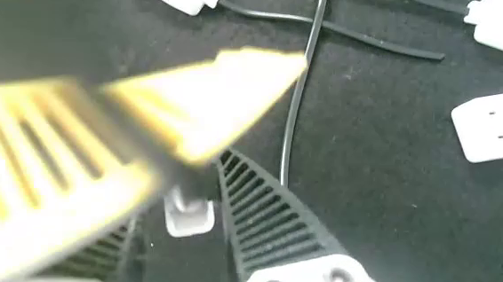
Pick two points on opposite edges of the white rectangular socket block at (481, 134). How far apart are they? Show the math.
Actual size ≈ 3.1 cm
Edges: (476, 98), (485, 161)
Size in pixels = √((485 - 476)² + (161 - 98)²) = 64 px
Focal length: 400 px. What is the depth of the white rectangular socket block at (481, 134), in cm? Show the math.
Depth = focal length × actual size / size in pixels = 400 × 3.1 / 64 = 19.4 cm
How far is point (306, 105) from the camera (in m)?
0.23
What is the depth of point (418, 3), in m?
0.24
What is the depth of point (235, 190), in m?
0.11
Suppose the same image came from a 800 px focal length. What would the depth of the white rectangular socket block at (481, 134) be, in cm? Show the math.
Depth = focal length × actual size / size in pixels = 800 × 3.1 / 64 = 38.8 cm
